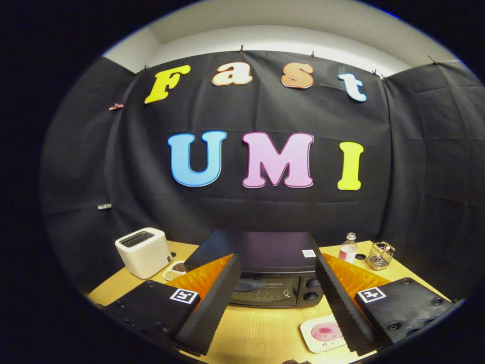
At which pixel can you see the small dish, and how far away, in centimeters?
[175,271], 49.0 centimeters

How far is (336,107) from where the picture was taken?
794 millimetres

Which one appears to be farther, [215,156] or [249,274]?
[215,156]

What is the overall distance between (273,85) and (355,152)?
661 millimetres

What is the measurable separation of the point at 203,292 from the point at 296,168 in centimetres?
80.5

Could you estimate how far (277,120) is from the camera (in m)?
0.815

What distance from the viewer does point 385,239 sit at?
75.9 cm

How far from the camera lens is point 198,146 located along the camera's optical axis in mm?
854

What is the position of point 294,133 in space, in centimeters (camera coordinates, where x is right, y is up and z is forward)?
(26.0, 29.9, 80.9)

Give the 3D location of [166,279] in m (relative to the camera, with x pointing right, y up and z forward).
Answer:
(-0.289, -0.372, 0.437)

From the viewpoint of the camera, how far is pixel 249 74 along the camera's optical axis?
82.3 centimetres

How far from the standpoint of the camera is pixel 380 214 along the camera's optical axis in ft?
2.610

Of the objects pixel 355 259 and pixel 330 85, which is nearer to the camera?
pixel 355 259

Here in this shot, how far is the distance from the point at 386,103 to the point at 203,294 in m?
1.481

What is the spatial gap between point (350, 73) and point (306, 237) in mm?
1325

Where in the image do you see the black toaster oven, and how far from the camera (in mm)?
[273,273], 283 mm

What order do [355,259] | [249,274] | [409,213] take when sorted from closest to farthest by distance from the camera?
1. [249,274]
2. [355,259]
3. [409,213]

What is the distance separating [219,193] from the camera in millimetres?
851

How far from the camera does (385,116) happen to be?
766mm

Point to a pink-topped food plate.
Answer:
(322, 334)
